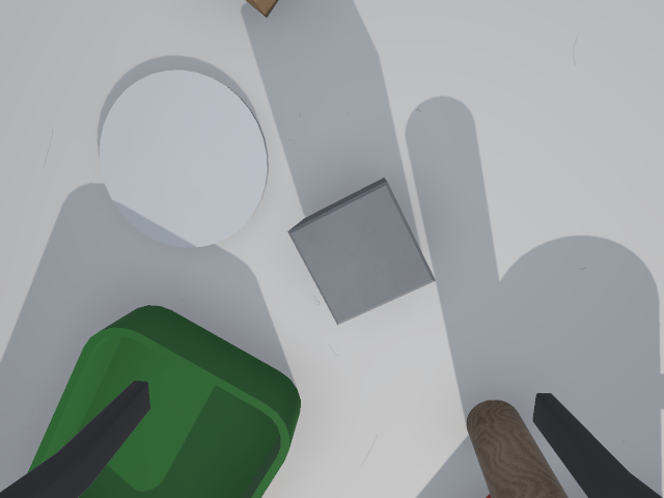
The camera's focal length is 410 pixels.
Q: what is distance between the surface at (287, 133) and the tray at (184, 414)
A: 20.2 centimetres
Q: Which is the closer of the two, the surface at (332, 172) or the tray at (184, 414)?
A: the surface at (332, 172)
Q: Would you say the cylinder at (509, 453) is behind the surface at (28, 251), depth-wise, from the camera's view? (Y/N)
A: N
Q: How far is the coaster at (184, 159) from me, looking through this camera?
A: 24.6 centimetres
